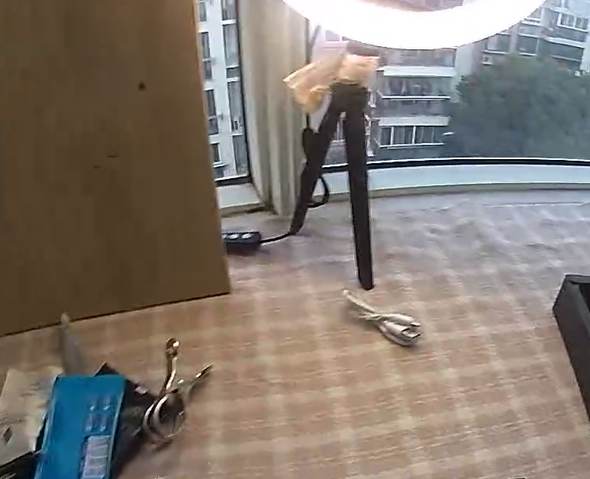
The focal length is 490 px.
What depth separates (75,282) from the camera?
43.4cm

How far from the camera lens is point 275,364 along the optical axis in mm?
397

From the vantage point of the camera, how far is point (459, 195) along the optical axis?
1.962ft

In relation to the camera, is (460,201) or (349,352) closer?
(349,352)

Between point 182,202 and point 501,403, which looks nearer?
point 501,403

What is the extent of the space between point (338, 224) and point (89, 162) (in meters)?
0.279

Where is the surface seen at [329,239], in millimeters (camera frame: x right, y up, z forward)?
(37, 0, 529)

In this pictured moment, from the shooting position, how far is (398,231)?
536mm

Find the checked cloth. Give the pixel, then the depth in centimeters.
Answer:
(349, 418), 35.0 centimeters

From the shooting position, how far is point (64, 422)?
33.3 centimetres

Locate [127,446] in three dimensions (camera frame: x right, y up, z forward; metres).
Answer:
(-0.128, -0.147, 0.325)

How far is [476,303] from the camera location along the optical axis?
1.456 feet

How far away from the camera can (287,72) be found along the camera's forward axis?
46.0 centimetres

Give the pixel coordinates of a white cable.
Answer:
(385, 323)

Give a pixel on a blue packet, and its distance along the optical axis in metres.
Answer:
(75, 446), 0.318 metres

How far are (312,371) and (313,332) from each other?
0.044 metres

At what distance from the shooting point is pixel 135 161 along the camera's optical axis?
401 mm

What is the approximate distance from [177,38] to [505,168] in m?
0.458

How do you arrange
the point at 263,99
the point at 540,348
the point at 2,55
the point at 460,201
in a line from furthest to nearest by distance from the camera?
the point at 460,201, the point at 263,99, the point at 540,348, the point at 2,55

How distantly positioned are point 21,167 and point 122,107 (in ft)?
0.344
